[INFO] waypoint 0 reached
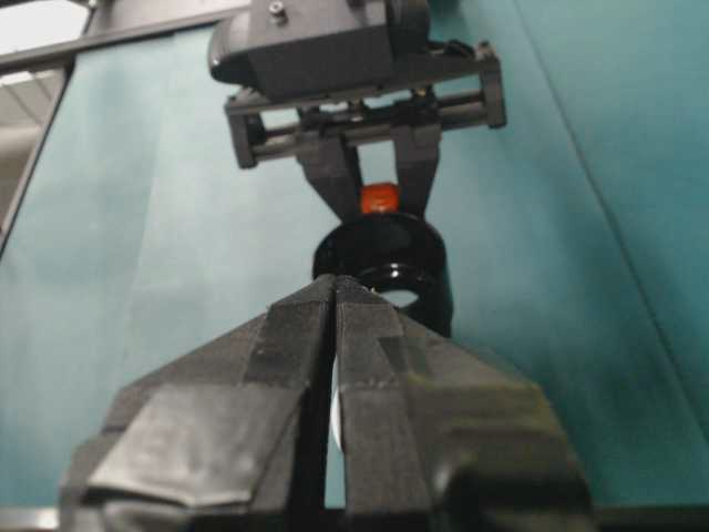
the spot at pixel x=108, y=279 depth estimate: 51.4 centimetres.
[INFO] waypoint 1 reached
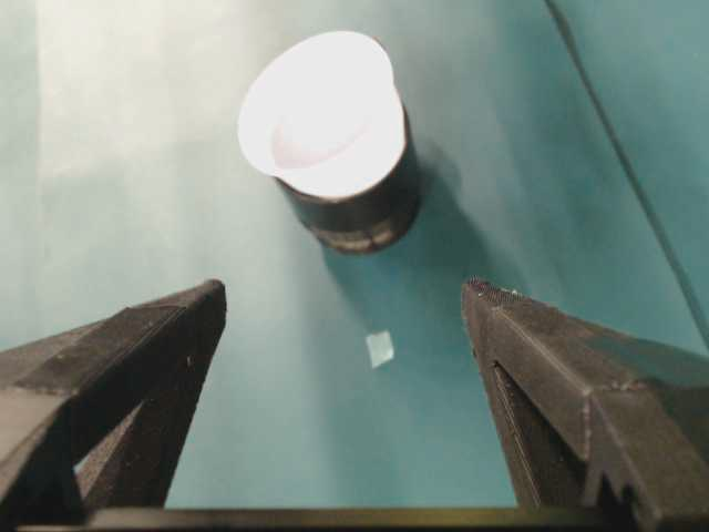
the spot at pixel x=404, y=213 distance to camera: 36.4 centimetres.
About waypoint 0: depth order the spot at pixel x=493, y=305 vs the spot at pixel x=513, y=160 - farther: The spot at pixel x=513, y=160.
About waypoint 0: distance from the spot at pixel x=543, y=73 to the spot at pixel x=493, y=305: 26.2 centimetres.
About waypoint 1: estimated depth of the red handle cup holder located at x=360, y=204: 33.2 centimetres.
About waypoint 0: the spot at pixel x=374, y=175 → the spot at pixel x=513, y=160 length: 10.7 centimetres.
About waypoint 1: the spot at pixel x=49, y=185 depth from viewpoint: 44.2 centimetres.
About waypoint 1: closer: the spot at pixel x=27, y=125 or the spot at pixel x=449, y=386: The spot at pixel x=449, y=386.
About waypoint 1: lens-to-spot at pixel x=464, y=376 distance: 34.2 centimetres.
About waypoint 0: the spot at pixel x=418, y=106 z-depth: 33.7 centimetres.
